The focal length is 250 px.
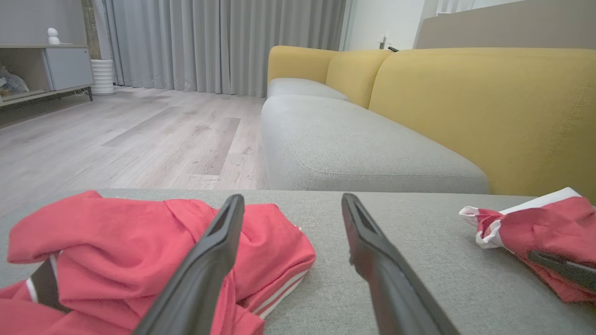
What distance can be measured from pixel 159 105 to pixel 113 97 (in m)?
0.611

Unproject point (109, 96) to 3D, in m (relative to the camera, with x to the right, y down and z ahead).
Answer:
(-2.006, -0.760, 2.560)

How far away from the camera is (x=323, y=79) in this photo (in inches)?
105.02

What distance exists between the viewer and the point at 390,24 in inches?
80.36

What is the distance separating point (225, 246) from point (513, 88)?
0.900 metres

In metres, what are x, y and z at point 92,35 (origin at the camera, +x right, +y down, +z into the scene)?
(-2.086, -1.343, 2.419)

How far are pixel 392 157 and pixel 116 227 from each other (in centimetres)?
60.5

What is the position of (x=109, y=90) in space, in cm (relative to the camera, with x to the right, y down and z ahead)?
(-202.3, -83.5, 257.6)

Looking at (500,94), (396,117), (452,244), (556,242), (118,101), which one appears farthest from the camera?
(118,101)

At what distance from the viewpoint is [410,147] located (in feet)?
2.329

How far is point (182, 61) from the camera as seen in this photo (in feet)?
10.491

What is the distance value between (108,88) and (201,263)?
10.846 feet

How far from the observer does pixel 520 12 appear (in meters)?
0.987

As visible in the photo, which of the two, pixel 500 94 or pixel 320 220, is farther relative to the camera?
pixel 500 94

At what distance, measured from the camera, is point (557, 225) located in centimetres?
22.3

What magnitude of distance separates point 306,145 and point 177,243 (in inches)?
20.93

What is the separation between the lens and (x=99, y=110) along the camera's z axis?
6.640ft

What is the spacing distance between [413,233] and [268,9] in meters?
3.519

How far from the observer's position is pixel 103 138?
1.479 meters

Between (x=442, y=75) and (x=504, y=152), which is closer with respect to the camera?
(x=504, y=152)

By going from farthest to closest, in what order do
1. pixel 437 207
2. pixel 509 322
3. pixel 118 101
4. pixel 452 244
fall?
1. pixel 118 101
2. pixel 437 207
3. pixel 452 244
4. pixel 509 322

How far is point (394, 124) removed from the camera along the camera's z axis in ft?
3.222

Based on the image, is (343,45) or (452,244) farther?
(343,45)
